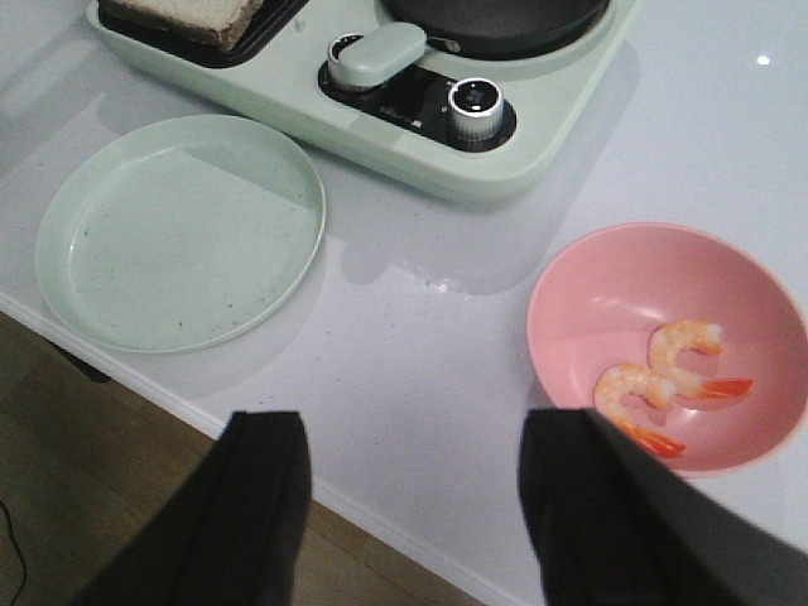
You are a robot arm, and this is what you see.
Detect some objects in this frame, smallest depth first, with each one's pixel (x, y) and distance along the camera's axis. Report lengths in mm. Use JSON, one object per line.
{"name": "shrimp", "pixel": [619, 380], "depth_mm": 342}
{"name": "shrimp", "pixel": [669, 340], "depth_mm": 349}
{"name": "pink bowl", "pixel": [596, 307], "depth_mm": 356}
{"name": "light green plate", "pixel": [190, 232], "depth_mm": 417}

